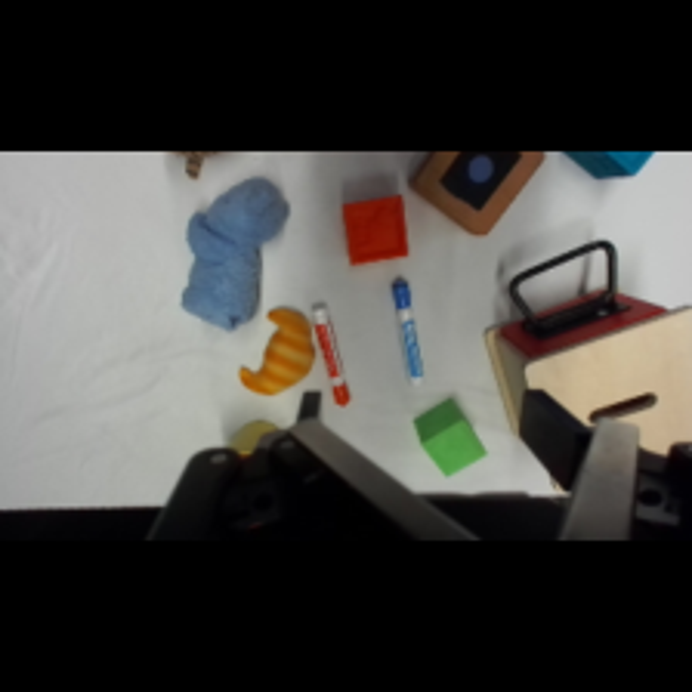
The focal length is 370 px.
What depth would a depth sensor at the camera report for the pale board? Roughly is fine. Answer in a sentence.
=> It's roughly 33cm from the lens.
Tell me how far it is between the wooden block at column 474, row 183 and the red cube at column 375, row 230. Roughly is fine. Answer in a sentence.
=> My estimate is 10cm.
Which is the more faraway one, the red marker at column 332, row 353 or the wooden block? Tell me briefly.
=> The red marker, by depth.
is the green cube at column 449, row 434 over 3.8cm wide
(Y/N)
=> Y
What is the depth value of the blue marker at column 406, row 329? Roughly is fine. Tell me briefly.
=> 42cm.
